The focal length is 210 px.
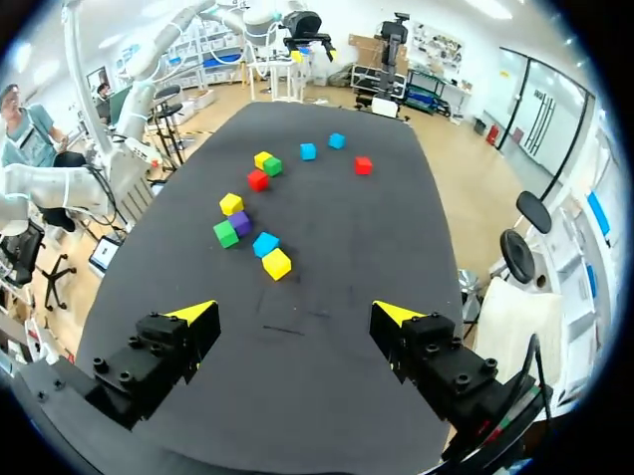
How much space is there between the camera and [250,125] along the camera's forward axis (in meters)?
0.593

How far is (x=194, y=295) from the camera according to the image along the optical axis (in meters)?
0.282

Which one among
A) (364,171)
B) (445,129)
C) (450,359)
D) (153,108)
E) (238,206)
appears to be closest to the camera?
(450,359)

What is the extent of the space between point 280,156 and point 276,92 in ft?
9.228

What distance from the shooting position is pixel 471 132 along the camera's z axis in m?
2.881

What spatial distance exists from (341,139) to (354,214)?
247 millimetres

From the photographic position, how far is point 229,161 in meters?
0.475

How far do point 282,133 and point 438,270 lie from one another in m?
0.540

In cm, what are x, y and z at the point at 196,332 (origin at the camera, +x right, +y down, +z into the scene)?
(-5.1, 4.2, 7.4)

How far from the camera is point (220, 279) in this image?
30.4 cm

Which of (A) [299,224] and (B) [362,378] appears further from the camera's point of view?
(A) [299,224]

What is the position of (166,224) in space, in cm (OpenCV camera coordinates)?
(-30.5, -2.4, 35.1)

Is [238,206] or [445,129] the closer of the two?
[238,206]

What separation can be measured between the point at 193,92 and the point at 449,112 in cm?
521.7

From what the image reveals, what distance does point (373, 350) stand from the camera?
26.2cm

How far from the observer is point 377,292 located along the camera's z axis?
315 mm

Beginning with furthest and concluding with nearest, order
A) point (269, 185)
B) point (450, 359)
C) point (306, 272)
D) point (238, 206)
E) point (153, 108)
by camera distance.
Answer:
1. point (153, 108)
2. point (269, 185)
3. point (238, 206)
4. point (306, 272)
5. point (450, 359)

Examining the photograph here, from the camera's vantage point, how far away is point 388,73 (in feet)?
5.883

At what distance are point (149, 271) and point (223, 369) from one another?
0.735 feet

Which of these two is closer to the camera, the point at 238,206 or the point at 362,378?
the point at 362,378

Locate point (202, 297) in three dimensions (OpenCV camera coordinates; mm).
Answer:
(-174, 94, 282)

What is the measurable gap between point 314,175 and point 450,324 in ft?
1.418

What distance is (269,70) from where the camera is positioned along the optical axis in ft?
9.490
